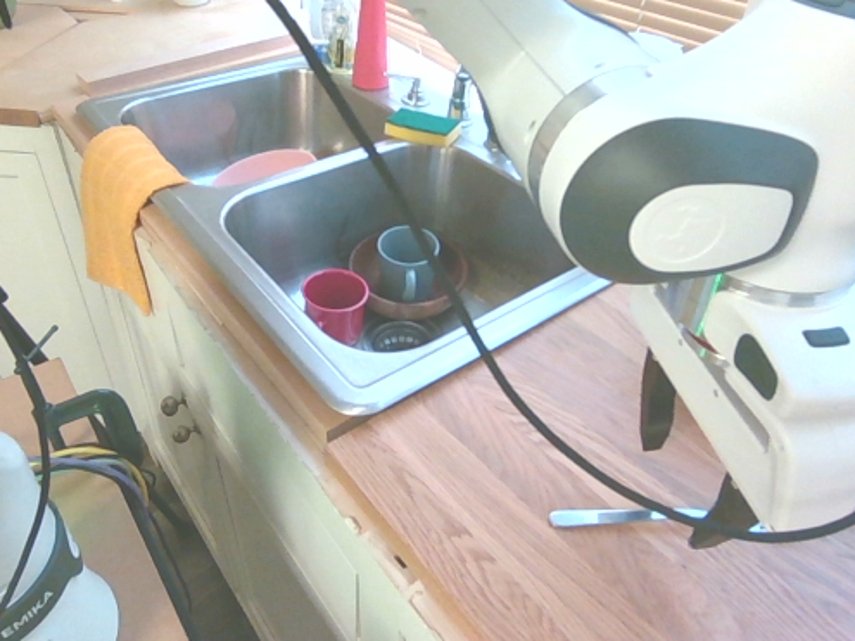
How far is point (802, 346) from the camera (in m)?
0.330
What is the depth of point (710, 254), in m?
0.298
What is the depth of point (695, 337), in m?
0.397
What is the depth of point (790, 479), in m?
0.335
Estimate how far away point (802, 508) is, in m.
0.340
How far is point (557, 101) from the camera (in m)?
0.329
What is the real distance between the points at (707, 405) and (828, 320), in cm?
9.7
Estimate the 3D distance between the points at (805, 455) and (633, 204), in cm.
15.9
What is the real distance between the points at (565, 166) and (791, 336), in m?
0.147
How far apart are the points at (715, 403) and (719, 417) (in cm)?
0.8
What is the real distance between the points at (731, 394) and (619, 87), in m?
0.200
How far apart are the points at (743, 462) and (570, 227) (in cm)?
19.0
